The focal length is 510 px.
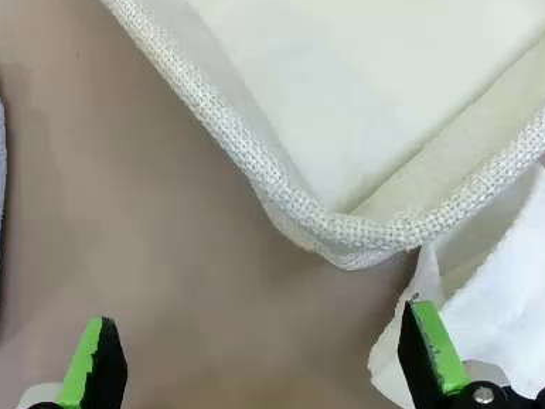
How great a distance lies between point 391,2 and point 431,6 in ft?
0.069

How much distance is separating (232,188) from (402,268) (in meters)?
0.092

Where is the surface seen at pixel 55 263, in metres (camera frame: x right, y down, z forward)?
(-0.116, 0.033, 0.258)

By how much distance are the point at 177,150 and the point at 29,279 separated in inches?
4.34

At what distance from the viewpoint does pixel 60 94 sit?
0.867 ft

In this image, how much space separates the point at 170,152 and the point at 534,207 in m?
0.172

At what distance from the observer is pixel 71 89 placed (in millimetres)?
264

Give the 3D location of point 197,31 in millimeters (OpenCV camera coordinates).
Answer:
(-37, -86, 245)

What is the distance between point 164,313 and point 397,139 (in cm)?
14.3

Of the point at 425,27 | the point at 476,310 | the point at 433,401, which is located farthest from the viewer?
the point at 425,27

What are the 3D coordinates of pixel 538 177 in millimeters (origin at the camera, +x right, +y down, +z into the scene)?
(110, -10, 193)

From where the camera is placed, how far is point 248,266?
249 millimetres

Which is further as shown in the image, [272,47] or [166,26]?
[272,47]

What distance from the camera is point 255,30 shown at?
25.1 cm

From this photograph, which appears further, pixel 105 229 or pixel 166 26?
pixel 105 229

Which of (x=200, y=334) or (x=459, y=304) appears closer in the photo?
(x=459, y=304)

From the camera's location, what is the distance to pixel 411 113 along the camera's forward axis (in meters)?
0.241

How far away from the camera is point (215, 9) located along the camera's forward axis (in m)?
0.254

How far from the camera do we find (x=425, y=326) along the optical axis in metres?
0.125

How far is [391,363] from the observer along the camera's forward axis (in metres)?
0.190

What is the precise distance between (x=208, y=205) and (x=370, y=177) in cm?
8.0

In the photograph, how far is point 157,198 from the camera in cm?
25.5

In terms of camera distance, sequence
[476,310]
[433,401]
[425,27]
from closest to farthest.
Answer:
1. [433,401]
2. [476,310]
3. [425,27]
